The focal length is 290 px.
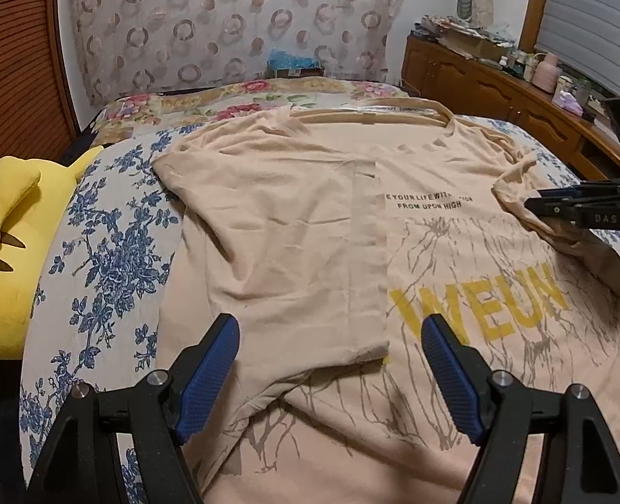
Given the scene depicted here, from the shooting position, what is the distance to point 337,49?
169.7 cm

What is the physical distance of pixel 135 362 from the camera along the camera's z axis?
0.138 m

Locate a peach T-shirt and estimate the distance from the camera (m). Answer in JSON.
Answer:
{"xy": [432, 258], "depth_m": 0.196}

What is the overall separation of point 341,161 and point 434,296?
0.148 metres

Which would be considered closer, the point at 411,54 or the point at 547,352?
the point at 547,352

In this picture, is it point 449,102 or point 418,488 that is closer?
point 418,488

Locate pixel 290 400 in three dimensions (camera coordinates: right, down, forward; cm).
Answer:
(-1.0, 7.0, 12.7)

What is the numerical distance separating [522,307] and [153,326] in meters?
0.243

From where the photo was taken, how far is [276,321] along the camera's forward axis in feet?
0.524

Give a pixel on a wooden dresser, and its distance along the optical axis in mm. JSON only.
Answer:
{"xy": [504, 91], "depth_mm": 1134}

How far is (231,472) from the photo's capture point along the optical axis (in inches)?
4.16

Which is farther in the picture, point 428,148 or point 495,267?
point 428,148

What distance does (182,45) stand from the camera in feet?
4.677

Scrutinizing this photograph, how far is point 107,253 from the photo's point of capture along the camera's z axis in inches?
7.35

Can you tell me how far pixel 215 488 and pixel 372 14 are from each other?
231.0 centimetres

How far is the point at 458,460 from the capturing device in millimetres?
104

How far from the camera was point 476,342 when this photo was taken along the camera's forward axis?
0.500 ft

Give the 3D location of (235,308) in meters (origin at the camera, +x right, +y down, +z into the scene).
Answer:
(-0.042, 0.032, 0.163)

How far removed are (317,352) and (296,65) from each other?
192.6 cm

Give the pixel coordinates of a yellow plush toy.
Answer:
[6, 249]
